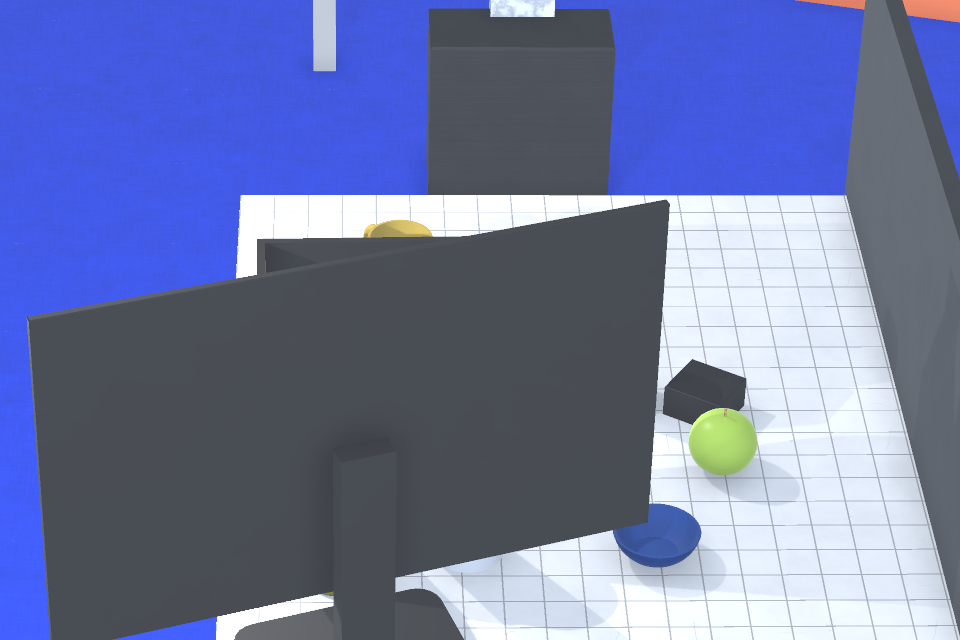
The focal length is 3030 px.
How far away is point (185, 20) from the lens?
19.482 feet

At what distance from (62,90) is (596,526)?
2.885 metres

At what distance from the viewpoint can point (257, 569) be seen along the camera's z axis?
2906 mm

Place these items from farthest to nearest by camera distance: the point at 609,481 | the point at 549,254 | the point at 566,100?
the point at 566,100, the point at 609,481, the point at 549,254

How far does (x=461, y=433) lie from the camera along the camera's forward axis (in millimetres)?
2906

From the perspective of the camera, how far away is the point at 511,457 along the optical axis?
294.5 cm

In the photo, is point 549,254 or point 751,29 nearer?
point 549,254

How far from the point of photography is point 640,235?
112.33 inches

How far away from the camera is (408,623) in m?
3.065

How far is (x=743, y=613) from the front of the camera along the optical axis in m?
3.106

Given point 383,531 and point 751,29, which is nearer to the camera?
point 383,531

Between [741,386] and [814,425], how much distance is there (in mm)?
92

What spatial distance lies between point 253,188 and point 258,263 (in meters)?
2.033

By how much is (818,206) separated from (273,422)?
1.153 metres

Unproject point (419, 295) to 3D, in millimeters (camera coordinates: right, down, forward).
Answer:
(-56, -23, 2797)

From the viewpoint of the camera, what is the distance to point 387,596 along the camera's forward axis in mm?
2949

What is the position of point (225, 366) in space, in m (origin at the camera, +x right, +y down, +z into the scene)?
(-0.232, 0.042, 2.761)
